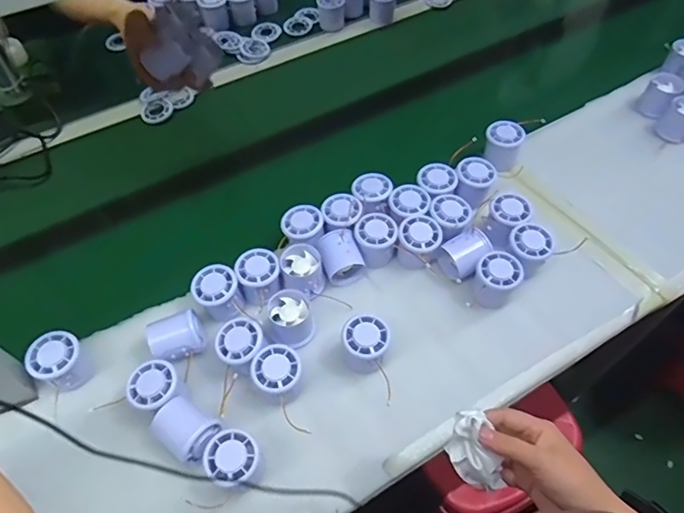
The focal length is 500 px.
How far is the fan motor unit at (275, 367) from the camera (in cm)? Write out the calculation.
Edge pixels: (275, 343), (276, 398)
Physical size ≈ 6.3 cm
Size in pixels = √((276 − 275)² + (398 − 343)²) = 55 px
Depth = focal length × physical size / size in pixels = 500 × 6.3 / 55 = 57.3 cm
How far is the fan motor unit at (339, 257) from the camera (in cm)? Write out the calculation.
Edge pixels: (330, 231), (351, 283)
Physical size ≈ 7.4 cm
Size in pixels = √((351 − 330)² + (283 − 231)²) = 56 px
Depth = focal length × physical size / size in pixels = 500 × 7.4 / 56 = 66.1 cm
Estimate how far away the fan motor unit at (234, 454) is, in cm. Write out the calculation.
Edge pixels: (231, 428), (231, 487)
Physical size ≈ 6.1 cm
Size in pixels = 487 − 428 = 59 px
Depth = focal length × physical size / size in pixels = 500 × 6.1 / 59 = 51.7 cm
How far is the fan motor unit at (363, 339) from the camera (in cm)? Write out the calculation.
Edge pixels: (366, 314), (366, 372)
Physical size ≈ 7.0 cm
Size in pixels = 372 − 314 = 58 px
Depth = focal length × physical size / size in pixels = 500 × 7.0 / 58 = 60.3 cm
